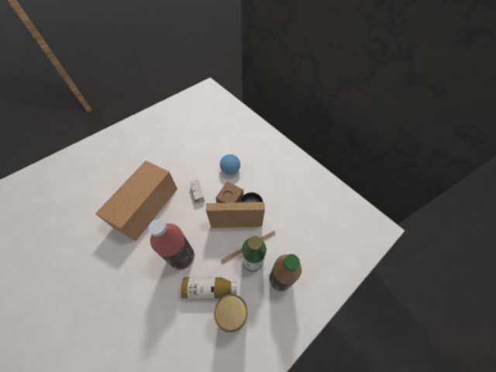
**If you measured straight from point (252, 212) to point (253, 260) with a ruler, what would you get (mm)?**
About 122 millimeters

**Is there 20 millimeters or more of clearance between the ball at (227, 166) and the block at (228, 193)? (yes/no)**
Yes

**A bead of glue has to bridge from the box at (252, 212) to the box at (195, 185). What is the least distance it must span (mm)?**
About 68 millimeters

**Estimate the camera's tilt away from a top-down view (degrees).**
About 32°

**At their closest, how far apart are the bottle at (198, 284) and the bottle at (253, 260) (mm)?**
About 40 millimeters

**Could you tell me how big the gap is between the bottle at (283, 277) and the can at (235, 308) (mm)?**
About 81 millimeters

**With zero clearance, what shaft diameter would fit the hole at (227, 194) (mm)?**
About 28 millimeters

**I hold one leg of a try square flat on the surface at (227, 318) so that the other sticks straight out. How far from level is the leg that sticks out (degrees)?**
About 90°

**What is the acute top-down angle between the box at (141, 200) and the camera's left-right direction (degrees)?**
About 62°

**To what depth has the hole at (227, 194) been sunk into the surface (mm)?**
About 6 millimeters

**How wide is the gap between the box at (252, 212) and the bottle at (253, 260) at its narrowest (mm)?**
About 66 millimeters

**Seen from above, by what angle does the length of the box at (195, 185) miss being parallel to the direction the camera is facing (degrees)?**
About 22°

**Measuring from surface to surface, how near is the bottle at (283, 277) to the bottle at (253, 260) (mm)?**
About 26 millimeters

